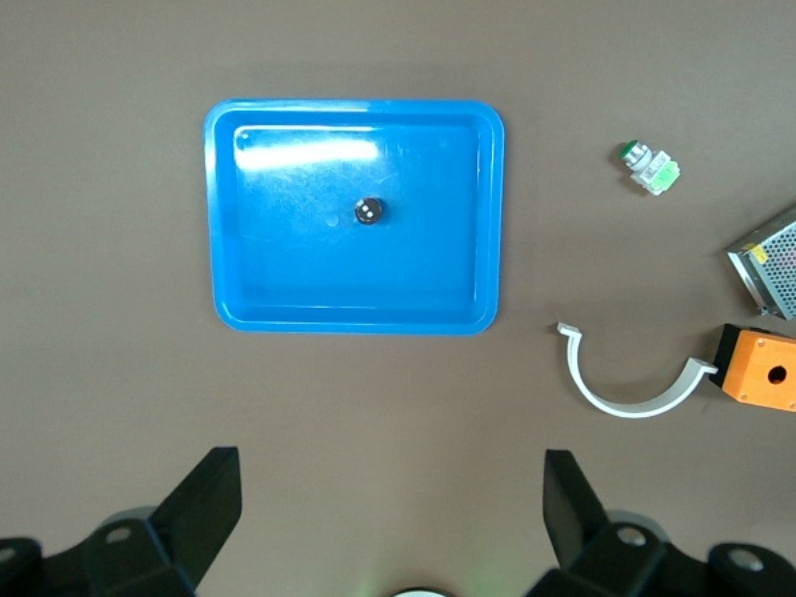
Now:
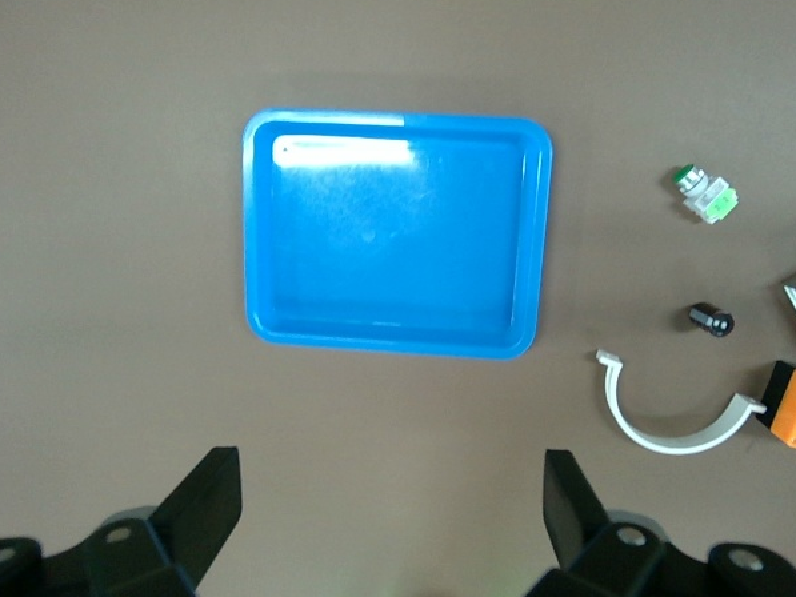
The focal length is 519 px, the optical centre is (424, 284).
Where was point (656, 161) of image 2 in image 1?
[603, 139]
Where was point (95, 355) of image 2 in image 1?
[62, 353]
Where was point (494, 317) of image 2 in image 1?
[457, 295]
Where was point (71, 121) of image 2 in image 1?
[28, 119]
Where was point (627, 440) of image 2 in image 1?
[591, 408]
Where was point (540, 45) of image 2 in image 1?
[488, 32]
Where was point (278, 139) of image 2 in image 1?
[238, 129]
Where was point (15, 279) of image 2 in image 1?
out of view
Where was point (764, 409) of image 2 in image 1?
[716, 370]
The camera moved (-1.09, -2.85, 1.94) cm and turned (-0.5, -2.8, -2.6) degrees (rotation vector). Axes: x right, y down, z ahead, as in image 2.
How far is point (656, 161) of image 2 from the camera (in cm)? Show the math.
Match in image 1: (603, 139)
Lens distortion: small
With the camera's turn undone = (603, 139) rotated by (0.5, 2.8, 2.6) degrees = (639, 140)
Shift in y = 140 − 161 = -21 px
Pixels from centre = 140 − 284 = -144 px
Depth = (focal length × move down − pixels from centre × move ahead) ÷ shift = (519 × (-2.85) − (-144) × 1.94) ÷ (-21) = (-1479.15 − (-279.36)) ÷ (-21) = -1199.79 ÷ (-21) = 57.1 cm
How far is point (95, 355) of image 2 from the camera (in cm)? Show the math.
Match in image 1: (62, 353)
Lens distortion: small
With the camera's turn undone = (62, 353) rotated by (0.5, 2.8, 2.6) degrees = (96, 331)
Shift in y = 331 − 355 = -24 px
Pixels from centre = 331 − 284 = 47 px
Depth = (focal length × move down − pixels from centre × move ahead) ÷ shift = (519 × (-2.85) − 47 × 1.94) ÷ (-24) = (-1479.15 − 91.18) ÷ (-24) = -1570.33 ÷ (-24) = 65.4 cm
